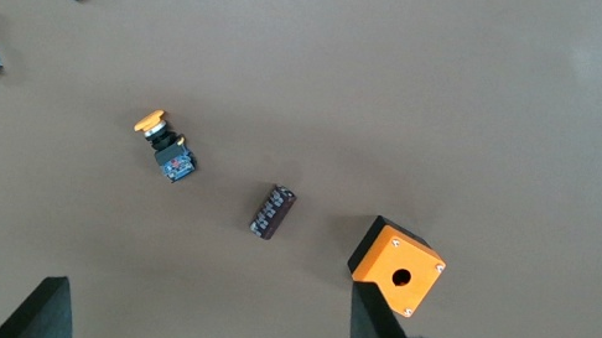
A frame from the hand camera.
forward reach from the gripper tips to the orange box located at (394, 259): 14.0 in.
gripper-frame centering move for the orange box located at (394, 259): 7.1 in to the right and 5.5 in down.
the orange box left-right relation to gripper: Right.
